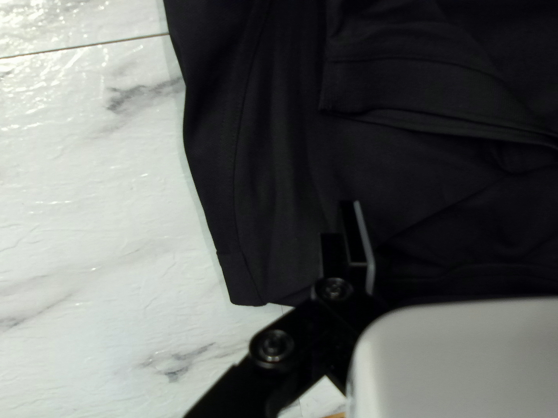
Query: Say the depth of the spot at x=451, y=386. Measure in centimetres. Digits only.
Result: 6.4
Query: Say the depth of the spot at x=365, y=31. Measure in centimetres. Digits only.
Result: 21.0
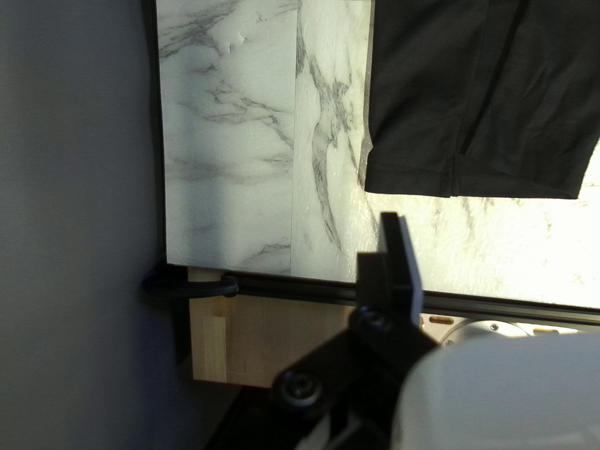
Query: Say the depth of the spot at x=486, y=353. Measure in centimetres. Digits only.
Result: 7.1
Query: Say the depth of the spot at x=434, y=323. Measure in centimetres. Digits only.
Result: 54.6
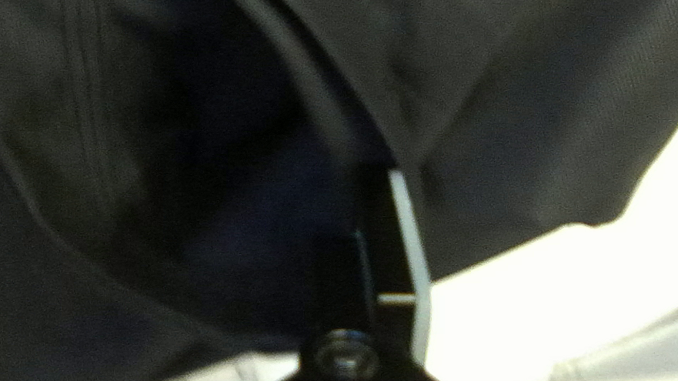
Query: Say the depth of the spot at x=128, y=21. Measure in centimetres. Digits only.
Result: 15.4
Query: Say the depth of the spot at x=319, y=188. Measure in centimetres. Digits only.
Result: 16.5
